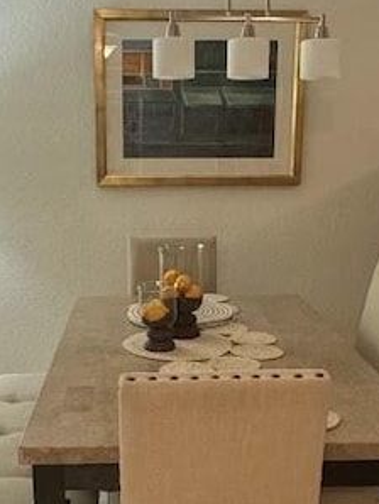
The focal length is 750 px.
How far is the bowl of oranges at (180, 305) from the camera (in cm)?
239.5
